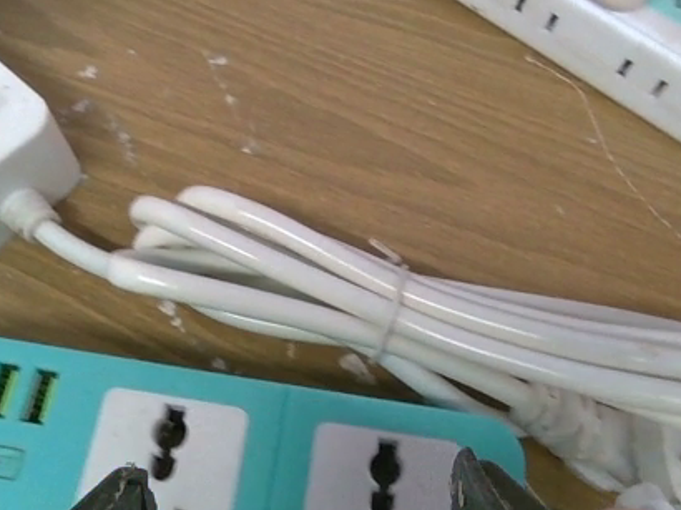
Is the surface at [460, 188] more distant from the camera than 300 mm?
No
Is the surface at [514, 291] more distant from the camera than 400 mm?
No
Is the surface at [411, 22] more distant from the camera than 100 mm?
Yes
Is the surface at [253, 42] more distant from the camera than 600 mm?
No
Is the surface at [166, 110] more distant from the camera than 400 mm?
No
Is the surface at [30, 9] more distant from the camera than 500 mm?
No
